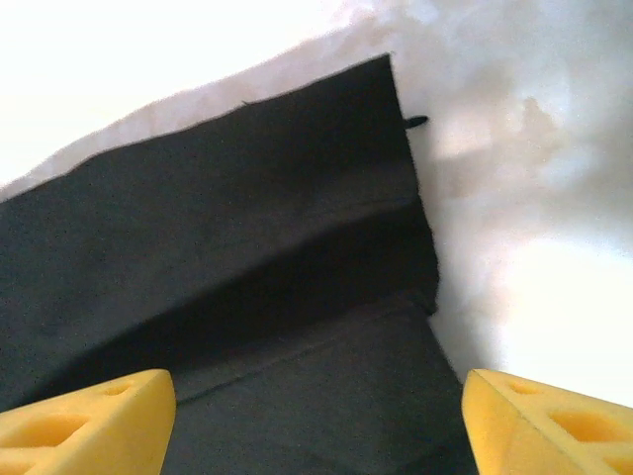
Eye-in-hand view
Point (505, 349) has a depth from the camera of 13.8 centimeters.
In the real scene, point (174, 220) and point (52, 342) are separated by 11.5 centimeters, point to point.
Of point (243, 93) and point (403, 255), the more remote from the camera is point (243, 93).
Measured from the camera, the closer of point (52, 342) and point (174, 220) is point (174, 220).
